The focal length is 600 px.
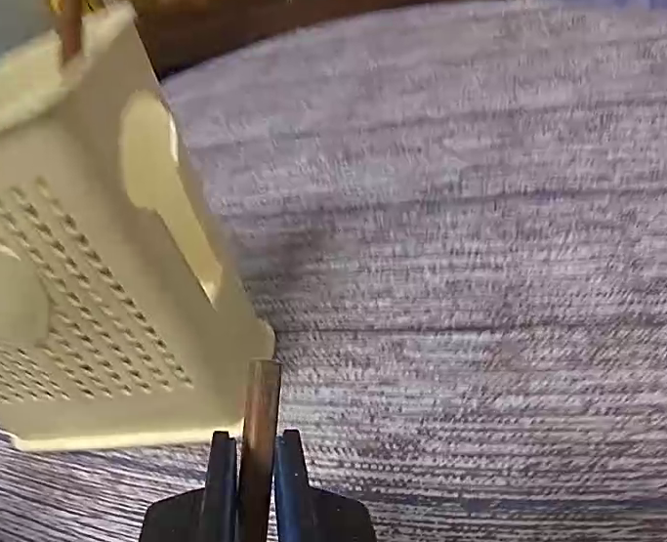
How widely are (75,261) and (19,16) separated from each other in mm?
972

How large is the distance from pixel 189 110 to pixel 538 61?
0.28 meters

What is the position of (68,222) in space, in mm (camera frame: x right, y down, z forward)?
(-73, -14, 155)

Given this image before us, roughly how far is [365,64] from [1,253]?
13.74 inches

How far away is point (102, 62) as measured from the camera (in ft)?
0.48

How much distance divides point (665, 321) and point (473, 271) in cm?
8.9

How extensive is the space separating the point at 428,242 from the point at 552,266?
61mm

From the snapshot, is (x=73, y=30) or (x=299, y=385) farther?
(x=299, y=385)

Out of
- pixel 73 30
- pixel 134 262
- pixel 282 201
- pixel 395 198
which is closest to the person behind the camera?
pixel 73 30

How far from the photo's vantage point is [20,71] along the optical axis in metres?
0.19

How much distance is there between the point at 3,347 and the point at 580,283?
0.23 metres

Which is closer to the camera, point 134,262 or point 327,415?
point 134,262

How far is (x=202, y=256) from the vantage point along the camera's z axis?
205 millimetres

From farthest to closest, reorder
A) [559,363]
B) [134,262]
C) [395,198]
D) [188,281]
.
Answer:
[395,198]
[559,363]
[188,281]
[134,262]

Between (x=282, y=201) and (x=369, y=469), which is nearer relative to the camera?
(x=369, y=469)

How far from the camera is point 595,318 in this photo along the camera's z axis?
0.734 ft

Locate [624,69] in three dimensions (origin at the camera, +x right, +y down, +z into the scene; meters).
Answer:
(0.194, -0.131, 0.345)

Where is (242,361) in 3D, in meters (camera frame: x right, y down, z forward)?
(-0.034, 0.035, 0.226)

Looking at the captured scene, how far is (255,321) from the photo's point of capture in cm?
25.1

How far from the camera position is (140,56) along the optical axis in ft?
0.57

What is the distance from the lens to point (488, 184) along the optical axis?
0.988 ft

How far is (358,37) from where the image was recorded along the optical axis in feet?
1.62

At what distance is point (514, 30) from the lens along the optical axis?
0.42 meters
